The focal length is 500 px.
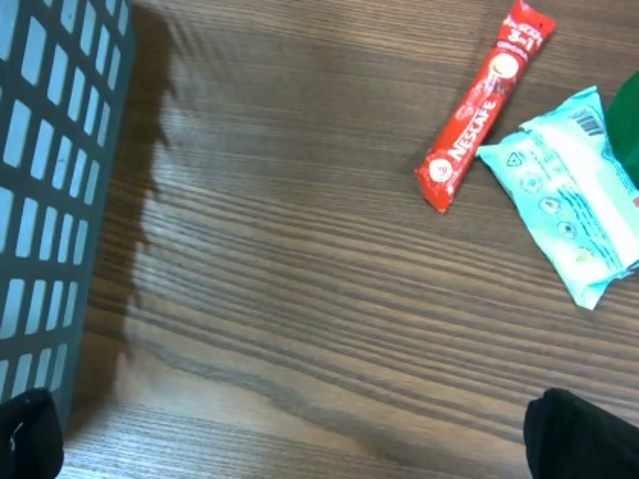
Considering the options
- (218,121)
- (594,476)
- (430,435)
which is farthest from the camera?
(218,121)

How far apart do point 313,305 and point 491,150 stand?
15.4cm

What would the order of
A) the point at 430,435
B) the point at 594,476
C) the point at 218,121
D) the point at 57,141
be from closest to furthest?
the point at 594,476 → the point at 57,141 → the point at 430,435 → the point at 218,121

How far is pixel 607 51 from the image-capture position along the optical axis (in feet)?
1.148

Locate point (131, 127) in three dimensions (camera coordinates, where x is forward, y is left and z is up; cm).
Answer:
(34.6, 13.4, 8.0)

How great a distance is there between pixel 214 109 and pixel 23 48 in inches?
6.31

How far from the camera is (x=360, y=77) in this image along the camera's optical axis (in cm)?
34.9

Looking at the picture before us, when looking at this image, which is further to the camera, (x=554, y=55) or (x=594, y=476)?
(x=554, y=55)

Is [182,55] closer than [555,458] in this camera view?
No

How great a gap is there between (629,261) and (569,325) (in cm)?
5.7

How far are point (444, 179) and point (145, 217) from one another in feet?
0.668

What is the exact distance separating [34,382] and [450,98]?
1.011 feet

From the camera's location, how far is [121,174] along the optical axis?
343mm

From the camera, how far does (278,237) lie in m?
0.336

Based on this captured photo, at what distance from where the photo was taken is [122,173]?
34.2 centimetres

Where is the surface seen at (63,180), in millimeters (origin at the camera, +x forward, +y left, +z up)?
(248, 132, 30)

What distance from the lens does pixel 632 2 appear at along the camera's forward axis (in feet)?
1.162

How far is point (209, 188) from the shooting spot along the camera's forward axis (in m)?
0.341

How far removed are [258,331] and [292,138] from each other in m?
0.135

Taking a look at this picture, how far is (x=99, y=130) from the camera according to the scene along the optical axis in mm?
291

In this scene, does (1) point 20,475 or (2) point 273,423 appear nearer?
(1) point 20,475

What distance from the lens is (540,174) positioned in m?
0.308

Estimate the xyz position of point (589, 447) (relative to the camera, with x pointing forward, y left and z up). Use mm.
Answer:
(81, -43, -34)
